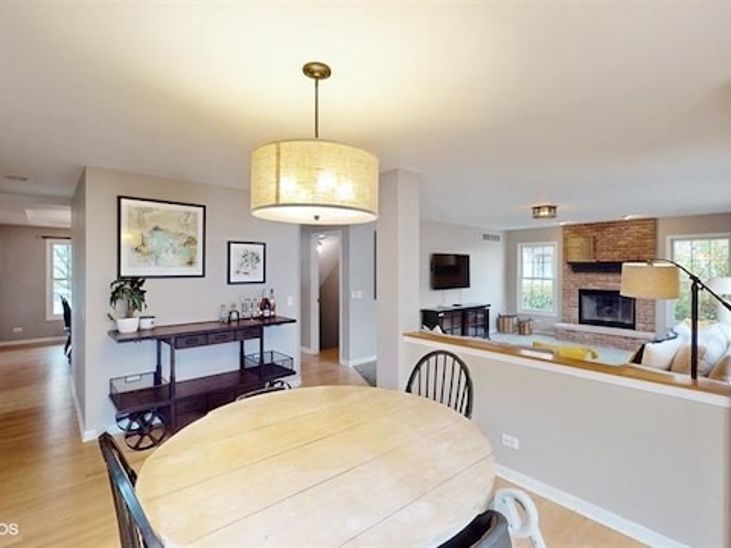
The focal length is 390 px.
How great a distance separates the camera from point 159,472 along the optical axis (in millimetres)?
1314

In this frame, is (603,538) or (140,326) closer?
(603,538)

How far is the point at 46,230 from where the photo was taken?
758 cm

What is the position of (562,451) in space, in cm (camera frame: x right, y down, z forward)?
(123, 110, 239)

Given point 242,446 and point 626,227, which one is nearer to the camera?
point 242,446

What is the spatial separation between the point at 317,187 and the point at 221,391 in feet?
9.03

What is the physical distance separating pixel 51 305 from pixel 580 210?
948cm

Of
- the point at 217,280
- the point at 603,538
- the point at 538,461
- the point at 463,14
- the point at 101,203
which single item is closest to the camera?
the point at 463,14

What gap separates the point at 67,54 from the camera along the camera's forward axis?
1602 millimetres

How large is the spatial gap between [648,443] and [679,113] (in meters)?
1.83

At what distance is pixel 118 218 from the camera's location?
3400 mm

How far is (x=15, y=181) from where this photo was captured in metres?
3.88

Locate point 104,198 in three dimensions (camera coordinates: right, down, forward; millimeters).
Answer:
(-2188, -633, 3335)

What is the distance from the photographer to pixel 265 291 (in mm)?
4349

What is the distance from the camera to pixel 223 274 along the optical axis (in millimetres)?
4057

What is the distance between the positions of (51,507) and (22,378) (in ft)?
12.3

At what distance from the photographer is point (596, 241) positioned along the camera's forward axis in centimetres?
718

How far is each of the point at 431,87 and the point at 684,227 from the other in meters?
6.42

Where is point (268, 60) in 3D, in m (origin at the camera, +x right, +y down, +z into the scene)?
(-0.40, -0.89, 1.64)

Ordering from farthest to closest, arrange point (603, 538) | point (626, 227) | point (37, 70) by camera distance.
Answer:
point (626, 227) > point (603, 538) > point (37, 70)

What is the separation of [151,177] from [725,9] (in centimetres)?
390

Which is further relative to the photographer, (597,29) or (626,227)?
(626,227)

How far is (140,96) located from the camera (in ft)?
6.51
